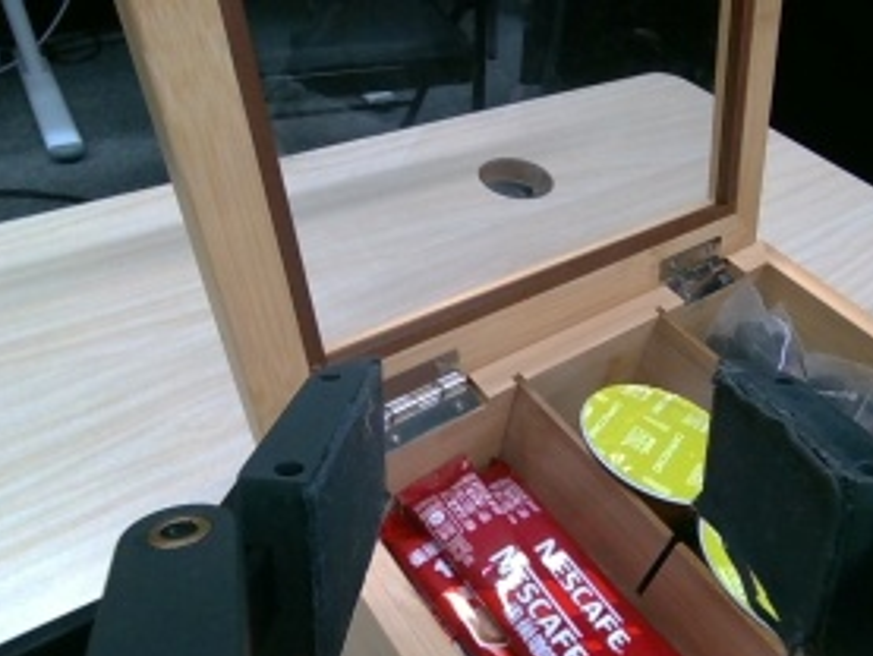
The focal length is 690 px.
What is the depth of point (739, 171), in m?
0.28
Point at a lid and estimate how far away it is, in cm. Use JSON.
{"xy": [499, 216], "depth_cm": 22.2}
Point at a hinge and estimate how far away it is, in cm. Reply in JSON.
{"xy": [698, 275], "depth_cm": 27.6}
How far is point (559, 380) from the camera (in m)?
0.23
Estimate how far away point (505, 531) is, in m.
0.20
